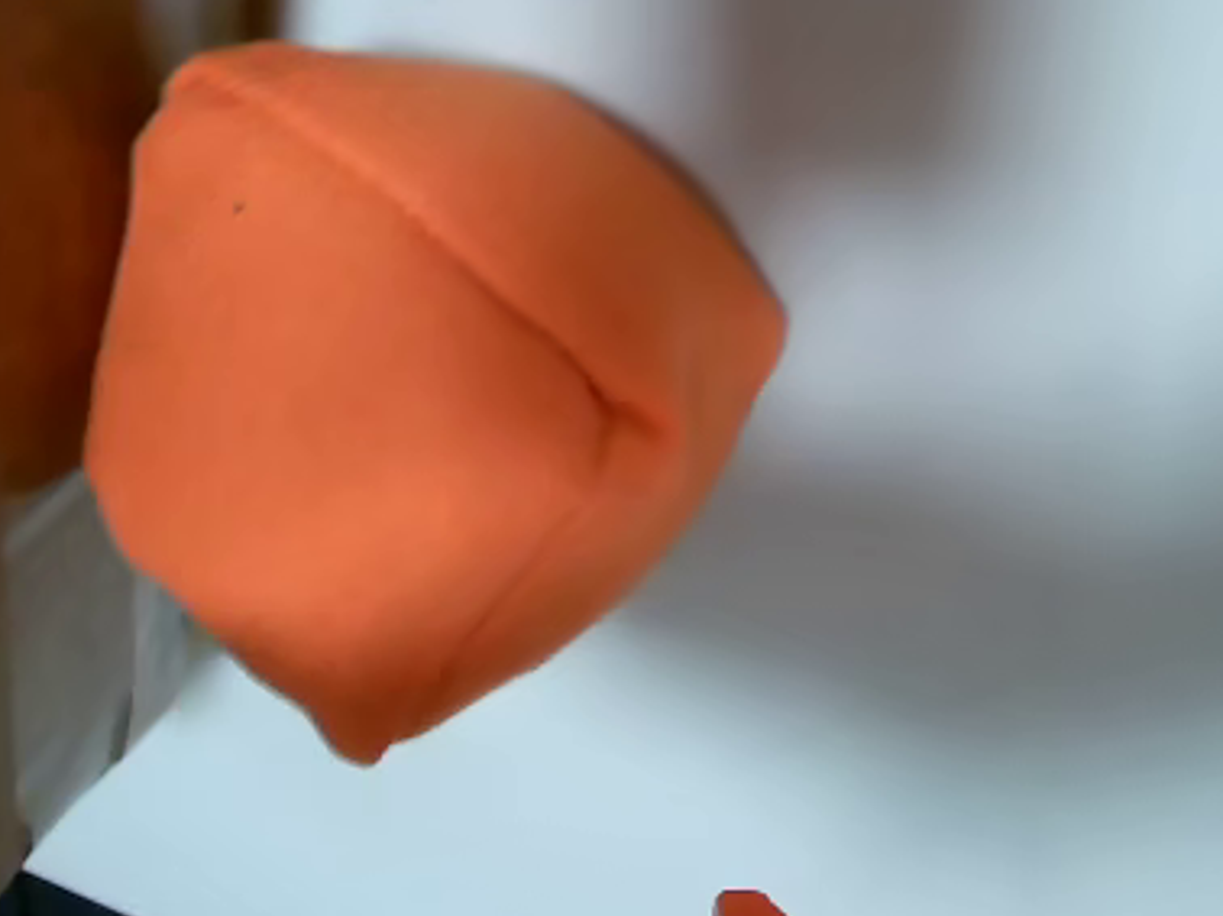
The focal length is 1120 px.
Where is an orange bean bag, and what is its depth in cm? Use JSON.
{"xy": [441, 347], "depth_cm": 8.5}
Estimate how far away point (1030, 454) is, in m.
0.12
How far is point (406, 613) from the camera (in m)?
0.09
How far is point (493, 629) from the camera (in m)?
0.09
